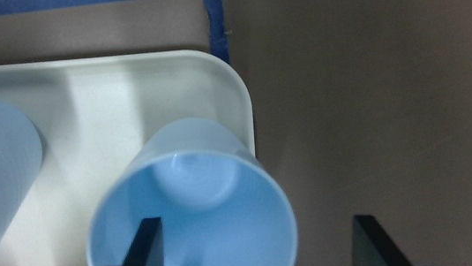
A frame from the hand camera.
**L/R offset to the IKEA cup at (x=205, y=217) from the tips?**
Around 0.9 inches to the left.

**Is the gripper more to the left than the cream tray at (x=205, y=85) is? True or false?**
false

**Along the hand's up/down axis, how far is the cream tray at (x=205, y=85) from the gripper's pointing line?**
Move 2.0 inches up.

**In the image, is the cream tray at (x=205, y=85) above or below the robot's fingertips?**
The cream tray at (x=205, y=85) appears above the robot's fingertips in the image.

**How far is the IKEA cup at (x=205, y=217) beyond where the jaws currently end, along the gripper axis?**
The IKEA cup at (x=205, y=217) is 2.3 inches ahead.

